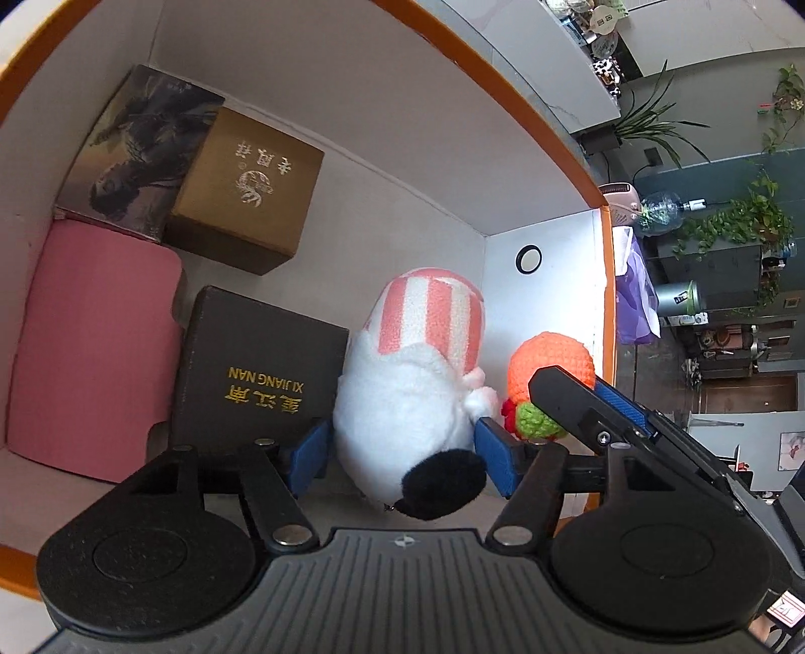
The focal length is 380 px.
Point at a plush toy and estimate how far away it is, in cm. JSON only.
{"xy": [412, 398], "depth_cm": 13.0}
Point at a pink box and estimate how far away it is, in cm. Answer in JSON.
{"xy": [96, 364], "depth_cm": 10.1}
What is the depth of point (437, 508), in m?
0.12
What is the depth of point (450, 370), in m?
0.14
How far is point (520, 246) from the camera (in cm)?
28.6
